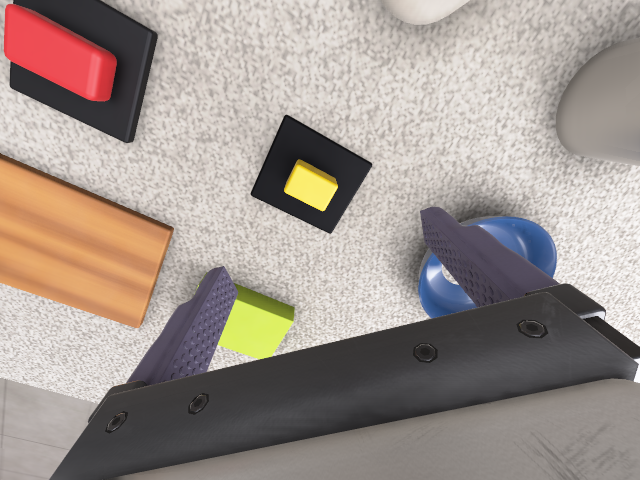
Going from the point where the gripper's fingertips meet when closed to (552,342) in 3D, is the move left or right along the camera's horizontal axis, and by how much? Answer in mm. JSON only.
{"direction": "right", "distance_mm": 40}

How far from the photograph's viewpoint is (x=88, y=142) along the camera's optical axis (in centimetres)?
26.6

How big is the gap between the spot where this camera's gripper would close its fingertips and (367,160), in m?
0.161

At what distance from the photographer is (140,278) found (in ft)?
1.061

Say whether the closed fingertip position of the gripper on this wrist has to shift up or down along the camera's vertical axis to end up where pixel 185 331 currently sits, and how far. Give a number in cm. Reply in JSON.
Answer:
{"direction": "down", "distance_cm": 2.9}

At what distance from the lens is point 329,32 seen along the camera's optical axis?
23.2 centimetres

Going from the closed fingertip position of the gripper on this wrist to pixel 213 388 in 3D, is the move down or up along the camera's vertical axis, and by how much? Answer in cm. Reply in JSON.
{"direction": "down", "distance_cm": 2.7}

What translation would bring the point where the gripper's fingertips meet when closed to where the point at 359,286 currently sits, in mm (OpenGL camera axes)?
(49, -52, -195)

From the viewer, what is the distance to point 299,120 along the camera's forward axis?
0.262m

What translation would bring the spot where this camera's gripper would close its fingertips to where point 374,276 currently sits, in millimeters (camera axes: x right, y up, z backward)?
(67, -38, -189)

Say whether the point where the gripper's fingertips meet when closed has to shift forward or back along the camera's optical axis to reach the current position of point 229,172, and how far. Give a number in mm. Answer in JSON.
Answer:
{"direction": "forward", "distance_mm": 129}

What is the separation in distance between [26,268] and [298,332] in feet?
1.082

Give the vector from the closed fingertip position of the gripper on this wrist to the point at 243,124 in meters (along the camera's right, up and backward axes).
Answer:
(-0.075, 0.119, -0.110)

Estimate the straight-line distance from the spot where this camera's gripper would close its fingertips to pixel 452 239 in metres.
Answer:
0.067

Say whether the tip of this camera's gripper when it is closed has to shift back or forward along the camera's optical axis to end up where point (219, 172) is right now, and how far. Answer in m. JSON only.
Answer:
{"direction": "forward", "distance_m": 0.129}

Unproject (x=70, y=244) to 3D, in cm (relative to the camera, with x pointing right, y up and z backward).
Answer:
(-27.7, -0.5, -30.2)

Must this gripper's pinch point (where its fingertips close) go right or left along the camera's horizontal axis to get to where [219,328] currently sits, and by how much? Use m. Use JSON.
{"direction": "left", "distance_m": 0.050}

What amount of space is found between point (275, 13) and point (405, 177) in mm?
187

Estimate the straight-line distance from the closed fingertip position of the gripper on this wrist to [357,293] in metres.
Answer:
0.214

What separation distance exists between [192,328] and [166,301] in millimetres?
283
